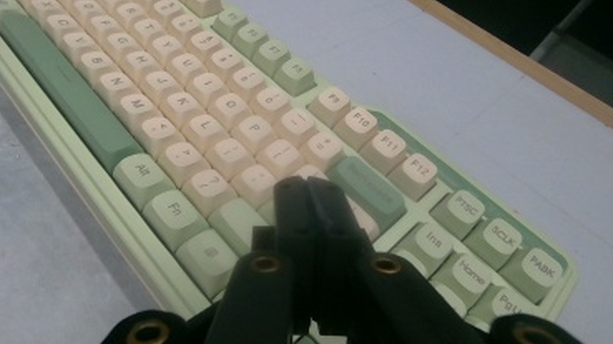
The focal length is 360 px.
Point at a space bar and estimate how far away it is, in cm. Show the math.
Position in the image: (100, 130)
Edge pixels: (52, 99), (80, 76)
Apparent size = √((80 - 52)² + (99 - 76)²) = 36 px
True size ≈ 1.7 cm
Distance from the camera = focal length × true size / apparent size = 360 × 1.7 / 36 = 17.0 cm
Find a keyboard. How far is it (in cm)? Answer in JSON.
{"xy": [176, 108], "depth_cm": 17.3}
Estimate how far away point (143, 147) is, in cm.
16.4
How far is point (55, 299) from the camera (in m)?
0.140
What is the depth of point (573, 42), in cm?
126.4
